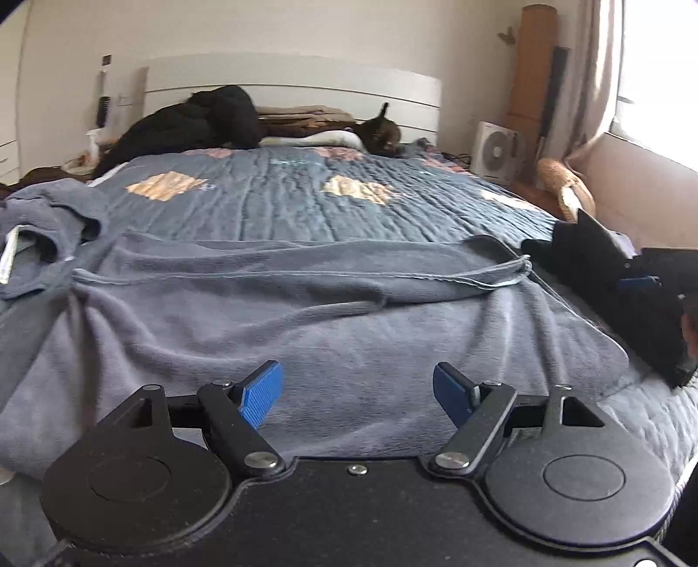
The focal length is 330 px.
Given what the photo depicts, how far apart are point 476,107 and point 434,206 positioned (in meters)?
1.474

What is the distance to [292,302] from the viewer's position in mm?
332

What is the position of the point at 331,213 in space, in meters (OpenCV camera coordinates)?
(-0.053, -0.152, 0.651)

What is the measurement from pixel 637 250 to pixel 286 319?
1643 mm

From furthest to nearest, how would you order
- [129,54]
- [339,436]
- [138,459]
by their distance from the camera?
[129,54], [339,436], [138,459]

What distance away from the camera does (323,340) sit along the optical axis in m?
0.287

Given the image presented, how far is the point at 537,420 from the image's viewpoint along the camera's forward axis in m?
0.079

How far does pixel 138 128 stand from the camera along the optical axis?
1.113 m

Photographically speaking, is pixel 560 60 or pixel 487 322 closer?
pixel 487 322

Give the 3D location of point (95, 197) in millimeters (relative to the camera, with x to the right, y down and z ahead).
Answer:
(-453, -158, 413)

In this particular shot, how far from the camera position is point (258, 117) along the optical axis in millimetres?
1215

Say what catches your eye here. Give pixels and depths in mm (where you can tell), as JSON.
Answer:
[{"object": "white label", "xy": [9, 262]}, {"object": "black garment", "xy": [196, 127], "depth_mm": 1119}, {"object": "towel", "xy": [306, 332], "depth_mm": 293}, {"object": "curtained window", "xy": [655, 66]}, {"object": "white headboard", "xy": [306, 83], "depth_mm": 1455}, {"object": "dark cat", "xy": [380, 135], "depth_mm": 1402}]

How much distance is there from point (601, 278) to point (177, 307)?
2.032 feet

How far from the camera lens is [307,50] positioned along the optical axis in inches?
55.39

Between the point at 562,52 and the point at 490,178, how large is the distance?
1.005m

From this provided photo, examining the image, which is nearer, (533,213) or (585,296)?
(585,296)

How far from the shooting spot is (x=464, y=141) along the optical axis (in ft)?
6.104

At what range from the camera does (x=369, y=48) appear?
1471 mm
